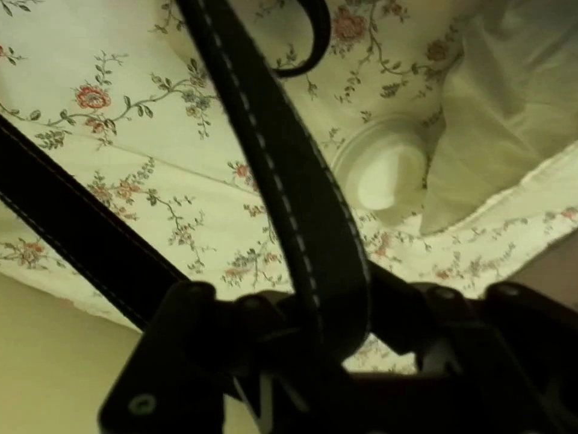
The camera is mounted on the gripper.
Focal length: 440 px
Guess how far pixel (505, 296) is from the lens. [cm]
12.4cm from the camera.
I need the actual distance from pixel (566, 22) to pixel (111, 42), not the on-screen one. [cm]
Close to 35.4cm.
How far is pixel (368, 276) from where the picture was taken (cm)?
The depth is 12.8cm.
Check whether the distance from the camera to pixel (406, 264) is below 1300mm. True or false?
true
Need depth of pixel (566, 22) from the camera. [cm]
Looks like 34.9cm.
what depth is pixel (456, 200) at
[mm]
Roughly 473mm.
